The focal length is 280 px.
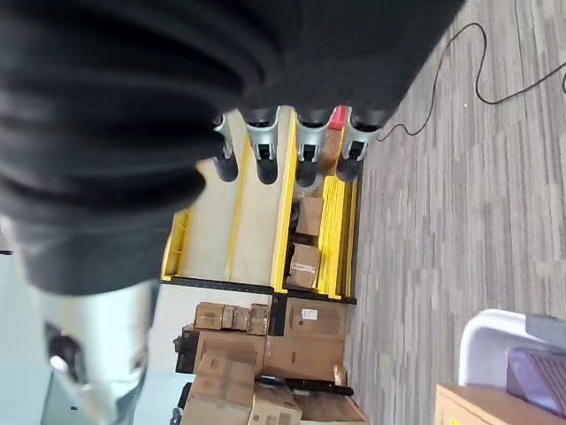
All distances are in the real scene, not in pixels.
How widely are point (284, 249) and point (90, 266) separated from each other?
74.19 inches

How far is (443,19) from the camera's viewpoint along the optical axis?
0.073 metres

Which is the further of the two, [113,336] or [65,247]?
[113,336]

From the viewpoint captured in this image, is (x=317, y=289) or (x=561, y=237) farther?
(x=317, y=289)

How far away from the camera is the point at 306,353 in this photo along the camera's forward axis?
1.917 meters

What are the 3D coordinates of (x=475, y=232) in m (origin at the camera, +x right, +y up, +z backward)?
(0.765, -0.023, -1.030)

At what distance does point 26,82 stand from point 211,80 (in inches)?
1.44

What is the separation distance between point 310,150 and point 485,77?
1.331 metres

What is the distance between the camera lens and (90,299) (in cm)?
8.2

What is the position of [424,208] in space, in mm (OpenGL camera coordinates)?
(749, 86, -1345)

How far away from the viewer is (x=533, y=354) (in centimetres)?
32.2

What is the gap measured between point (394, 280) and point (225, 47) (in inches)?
64.16

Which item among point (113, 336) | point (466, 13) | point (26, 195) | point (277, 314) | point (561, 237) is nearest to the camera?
point (26, 195)

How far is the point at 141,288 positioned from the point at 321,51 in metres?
0.093

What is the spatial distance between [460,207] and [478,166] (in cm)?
17.0

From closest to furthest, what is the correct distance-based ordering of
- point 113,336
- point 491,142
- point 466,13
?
point 113,336, point 491,142, point 466,13

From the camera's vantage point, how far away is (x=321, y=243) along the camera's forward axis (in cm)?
200.4

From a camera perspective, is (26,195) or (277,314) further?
(277,314)

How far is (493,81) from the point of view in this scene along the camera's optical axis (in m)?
1.043

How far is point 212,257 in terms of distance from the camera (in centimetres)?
226.1

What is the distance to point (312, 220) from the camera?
2.040 metres

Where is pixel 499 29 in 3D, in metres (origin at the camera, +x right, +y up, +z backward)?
(0.881, 0.756, -1.042)

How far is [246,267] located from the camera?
7.481ft
